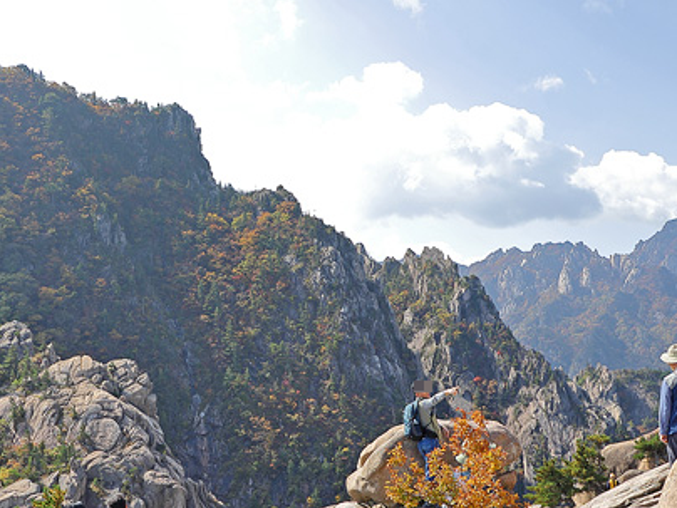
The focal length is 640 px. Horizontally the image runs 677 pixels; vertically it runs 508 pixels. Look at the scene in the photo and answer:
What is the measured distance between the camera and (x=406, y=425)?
13.8 meters

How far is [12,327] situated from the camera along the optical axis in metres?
67.2

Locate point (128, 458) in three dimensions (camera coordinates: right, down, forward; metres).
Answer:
(-15.33, 14.98, 44.51)

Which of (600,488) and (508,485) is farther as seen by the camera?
(600,488)

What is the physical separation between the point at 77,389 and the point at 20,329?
70.1 feet

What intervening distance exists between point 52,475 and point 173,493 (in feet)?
28.6

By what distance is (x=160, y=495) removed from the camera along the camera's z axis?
43682 mm

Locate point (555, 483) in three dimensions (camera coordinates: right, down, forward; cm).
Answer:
(723, 796, 2372)

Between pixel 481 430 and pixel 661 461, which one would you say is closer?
pixel 481 430

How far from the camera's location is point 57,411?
156ft

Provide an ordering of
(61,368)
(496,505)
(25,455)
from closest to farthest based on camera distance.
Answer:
(496,505) < (25,455) < (61,368)

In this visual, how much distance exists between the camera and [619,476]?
2101 cm

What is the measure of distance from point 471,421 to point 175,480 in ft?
139

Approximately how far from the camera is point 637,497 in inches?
470

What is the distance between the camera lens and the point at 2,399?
50346 mm

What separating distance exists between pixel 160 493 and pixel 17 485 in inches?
386

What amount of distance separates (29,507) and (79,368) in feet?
66.4

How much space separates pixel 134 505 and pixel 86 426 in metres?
8.02

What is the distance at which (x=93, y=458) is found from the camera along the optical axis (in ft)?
141

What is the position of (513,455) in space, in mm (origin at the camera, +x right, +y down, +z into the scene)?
(3852, 4624, 15567)

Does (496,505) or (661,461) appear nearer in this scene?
(496,505)

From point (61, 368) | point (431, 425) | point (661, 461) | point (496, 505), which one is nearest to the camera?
point (496, 505)

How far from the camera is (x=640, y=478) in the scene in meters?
13.1
